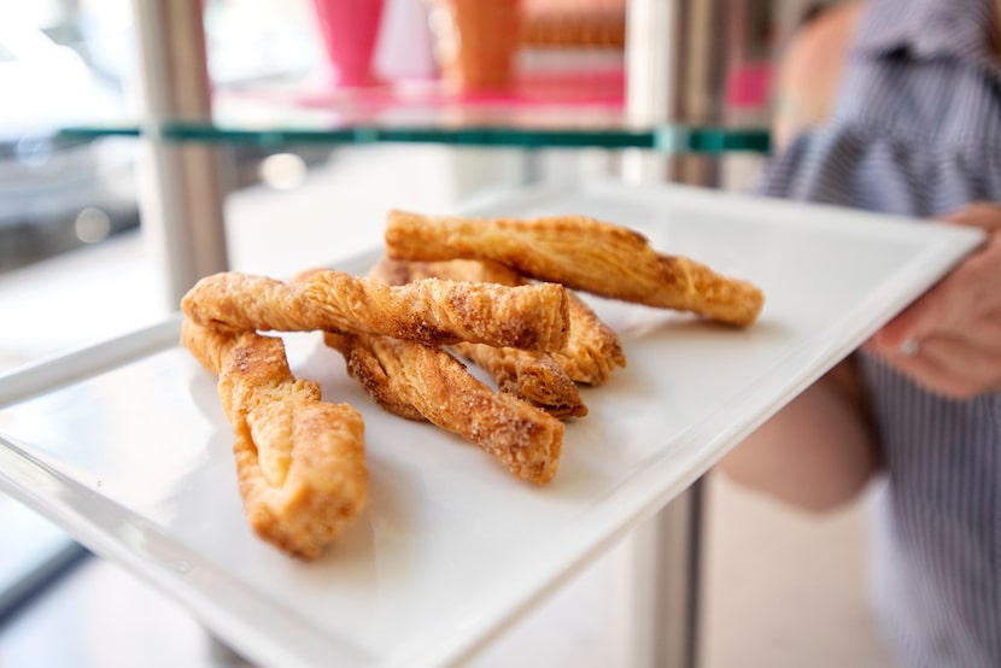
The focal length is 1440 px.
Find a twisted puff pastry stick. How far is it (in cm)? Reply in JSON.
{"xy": [384, 306], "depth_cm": 46.8}
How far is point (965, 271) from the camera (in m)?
0.593
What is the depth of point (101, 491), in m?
0.438
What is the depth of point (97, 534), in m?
0.417
